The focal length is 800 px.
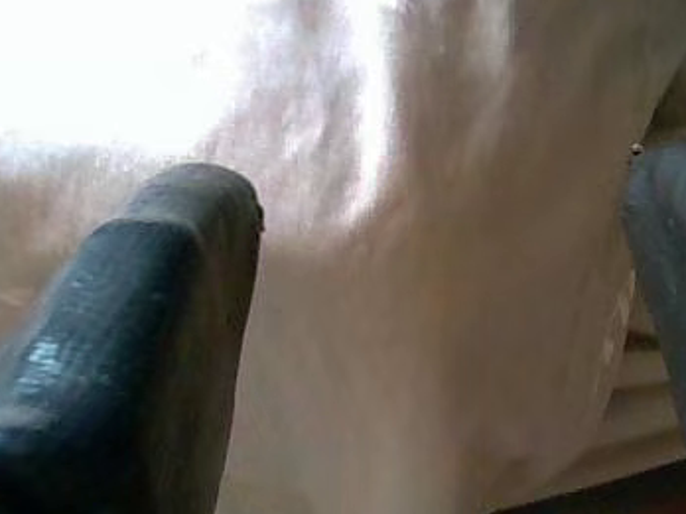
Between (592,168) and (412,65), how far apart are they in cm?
6.5

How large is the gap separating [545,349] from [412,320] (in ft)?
0.147

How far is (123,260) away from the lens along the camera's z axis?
0.068 m

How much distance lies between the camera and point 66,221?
0.205 meters

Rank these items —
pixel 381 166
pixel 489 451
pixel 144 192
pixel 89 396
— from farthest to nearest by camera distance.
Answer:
pixel 489 451 > pixel 381 166 > pixel 144 192 > pixel 89 396

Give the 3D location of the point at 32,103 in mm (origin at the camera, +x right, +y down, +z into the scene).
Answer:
(-76, -38, 206)

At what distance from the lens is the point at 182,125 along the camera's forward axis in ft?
0.622

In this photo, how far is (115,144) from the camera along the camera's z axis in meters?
0.195

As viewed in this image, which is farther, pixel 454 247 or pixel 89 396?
pixel 454 247

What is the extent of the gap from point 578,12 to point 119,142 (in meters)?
0.119

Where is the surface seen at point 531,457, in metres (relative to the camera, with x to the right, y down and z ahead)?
(0.057, 0.061, 0.231)

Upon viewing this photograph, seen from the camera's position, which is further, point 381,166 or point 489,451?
point 489,451

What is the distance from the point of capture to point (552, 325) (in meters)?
0.208

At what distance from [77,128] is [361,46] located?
0.073m

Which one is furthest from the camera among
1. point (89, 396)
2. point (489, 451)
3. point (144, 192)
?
point (489, 451)

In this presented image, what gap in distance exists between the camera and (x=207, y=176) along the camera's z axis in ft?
0.304

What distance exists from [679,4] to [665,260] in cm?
19.4

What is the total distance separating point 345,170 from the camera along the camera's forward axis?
0.581 ft

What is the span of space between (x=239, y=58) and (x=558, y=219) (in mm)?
89

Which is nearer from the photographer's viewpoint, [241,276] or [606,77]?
[241,276]

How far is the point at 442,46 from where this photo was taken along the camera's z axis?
17.8cm

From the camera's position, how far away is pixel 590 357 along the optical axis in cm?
22.3

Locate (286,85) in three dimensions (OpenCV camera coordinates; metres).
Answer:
(-0.012, -0.039, 0.183)
